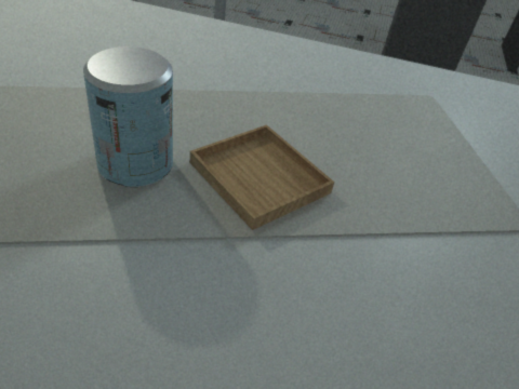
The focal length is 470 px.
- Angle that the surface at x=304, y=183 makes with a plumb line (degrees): 90°
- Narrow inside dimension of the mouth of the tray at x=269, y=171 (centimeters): 9 centimetres
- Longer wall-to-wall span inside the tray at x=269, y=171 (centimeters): 10 centimetres
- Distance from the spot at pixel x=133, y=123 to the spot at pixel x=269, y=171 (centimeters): 15 centimetres
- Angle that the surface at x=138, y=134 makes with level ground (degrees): 90°
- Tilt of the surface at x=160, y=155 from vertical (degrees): 0°
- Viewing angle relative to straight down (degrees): 48°
